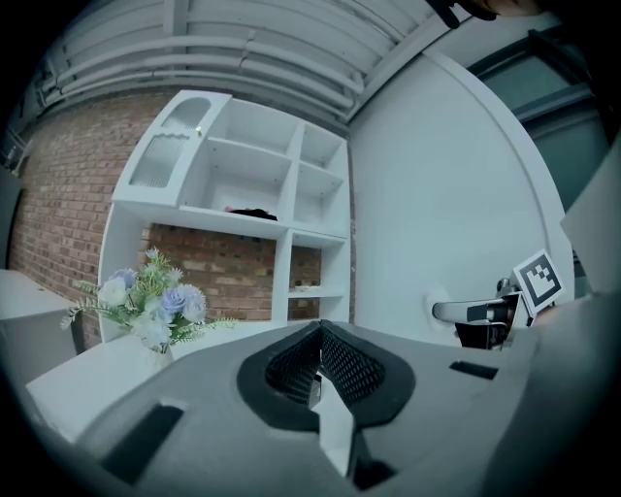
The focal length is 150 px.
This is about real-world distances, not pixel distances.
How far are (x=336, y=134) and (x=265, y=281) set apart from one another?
144.8cm

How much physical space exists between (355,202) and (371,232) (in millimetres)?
318

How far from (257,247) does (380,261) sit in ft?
2.358

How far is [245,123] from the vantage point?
2.088 feet

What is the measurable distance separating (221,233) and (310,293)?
536 mm

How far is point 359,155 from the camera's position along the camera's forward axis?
3.693ft

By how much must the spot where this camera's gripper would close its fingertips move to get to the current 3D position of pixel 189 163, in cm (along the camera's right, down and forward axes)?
(-44.1, -35.0, 26.9)

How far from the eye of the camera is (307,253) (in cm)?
87.4

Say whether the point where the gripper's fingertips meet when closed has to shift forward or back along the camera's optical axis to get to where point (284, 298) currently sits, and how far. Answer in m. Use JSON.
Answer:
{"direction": "forward", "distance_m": 0.390}

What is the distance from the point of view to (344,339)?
7.9 centimetres

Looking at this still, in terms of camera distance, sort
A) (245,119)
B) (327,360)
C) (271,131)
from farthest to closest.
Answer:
(271,131) > (245,119) > (327,360)

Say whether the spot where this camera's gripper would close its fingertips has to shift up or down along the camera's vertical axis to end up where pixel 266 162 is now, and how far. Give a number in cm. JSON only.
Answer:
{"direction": "up", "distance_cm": 44.8}

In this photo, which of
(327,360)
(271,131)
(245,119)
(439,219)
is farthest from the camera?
(271,131)

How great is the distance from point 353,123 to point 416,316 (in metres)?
1.762

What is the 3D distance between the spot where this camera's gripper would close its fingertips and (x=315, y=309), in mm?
800

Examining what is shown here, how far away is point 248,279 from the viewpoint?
27.98 inches

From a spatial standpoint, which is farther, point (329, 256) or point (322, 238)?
point (329, 256)

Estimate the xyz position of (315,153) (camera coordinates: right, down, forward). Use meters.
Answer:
(0.014, -0.627, 0.877)

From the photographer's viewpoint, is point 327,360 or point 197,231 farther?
point 197,231

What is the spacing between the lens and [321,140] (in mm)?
767

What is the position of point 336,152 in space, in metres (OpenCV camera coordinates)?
(0.142, -0.605, 0.830)

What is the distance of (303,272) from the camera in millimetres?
845

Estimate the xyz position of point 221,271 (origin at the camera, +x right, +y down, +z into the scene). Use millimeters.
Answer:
(-458, 116, 657)

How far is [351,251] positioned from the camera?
1.046 meters

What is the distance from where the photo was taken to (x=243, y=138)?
2.363 ft

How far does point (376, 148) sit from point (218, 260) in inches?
51.07
